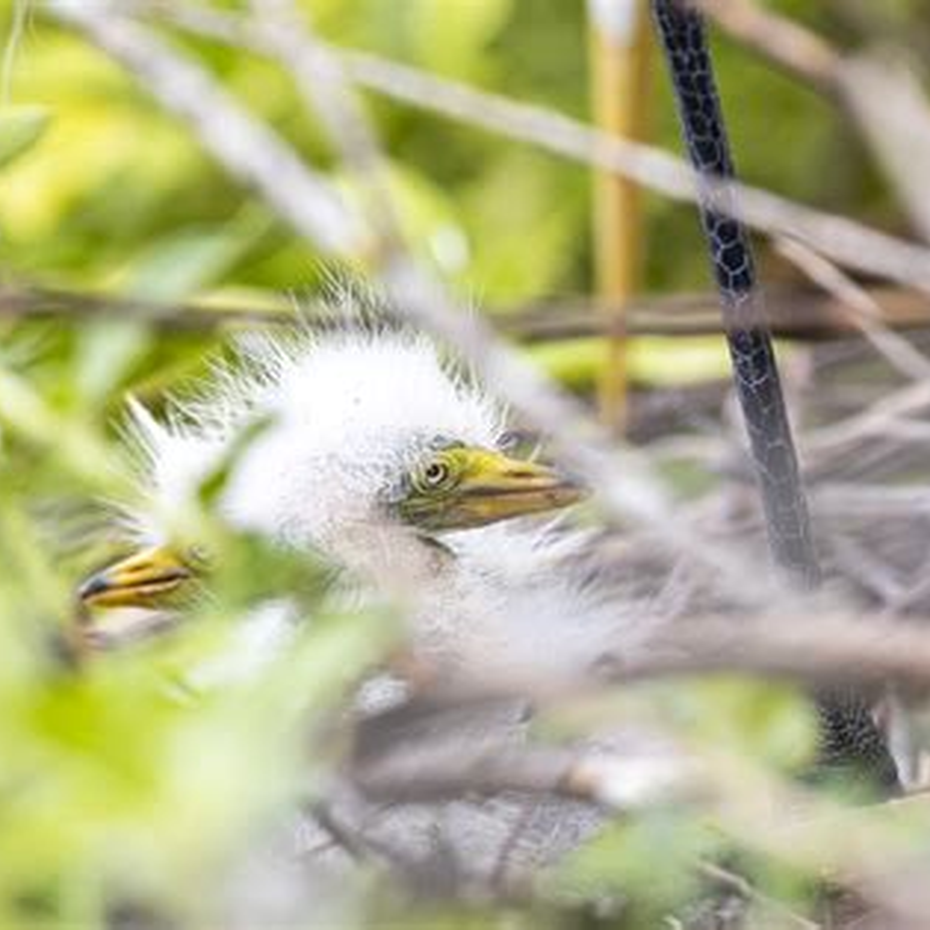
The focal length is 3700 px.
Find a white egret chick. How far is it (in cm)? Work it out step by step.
Pixel: (376, 494)
Edges: (134, 411), (636, 624)
Span in the image = √((636 - 134)² + (624 - 411)²) = 545 px
True span ≈ 12.1 cm
Depth = focal length · true span / span in the image = 3700 · 12.1 / 545 = 82.1 cm
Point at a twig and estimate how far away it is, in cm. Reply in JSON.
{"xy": [515, 323], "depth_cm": 82.8}
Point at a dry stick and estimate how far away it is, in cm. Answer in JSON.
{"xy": [860, 311], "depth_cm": 83.5}
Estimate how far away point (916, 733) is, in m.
0.75
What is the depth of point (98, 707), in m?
0.47
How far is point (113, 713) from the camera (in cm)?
46.7
